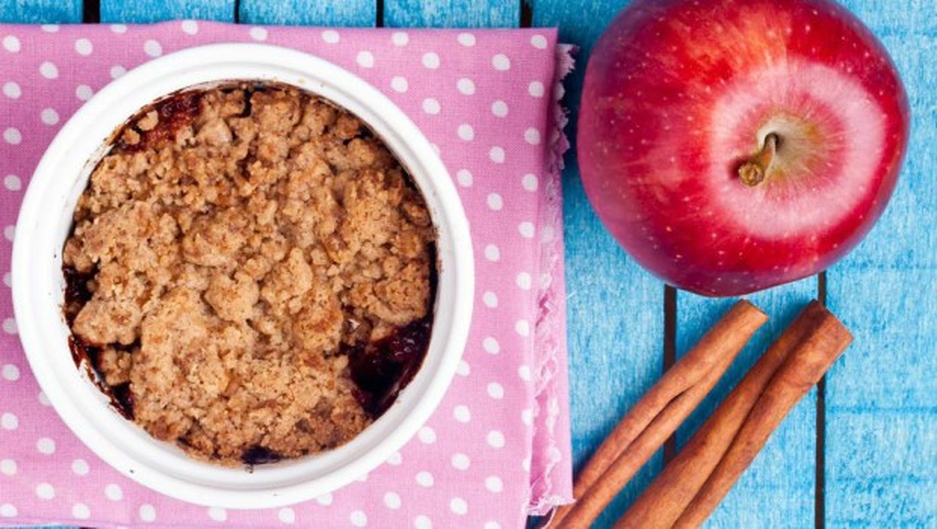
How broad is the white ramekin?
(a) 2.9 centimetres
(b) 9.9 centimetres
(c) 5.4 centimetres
(b) 9.9 centimetres
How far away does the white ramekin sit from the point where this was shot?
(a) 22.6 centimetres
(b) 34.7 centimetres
(b) 34.7 centimetres
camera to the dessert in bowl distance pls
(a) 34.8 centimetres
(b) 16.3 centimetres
(a) 34.8 centimetres
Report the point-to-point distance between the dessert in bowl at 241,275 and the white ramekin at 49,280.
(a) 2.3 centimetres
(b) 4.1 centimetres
(b) 4.1 centimetres
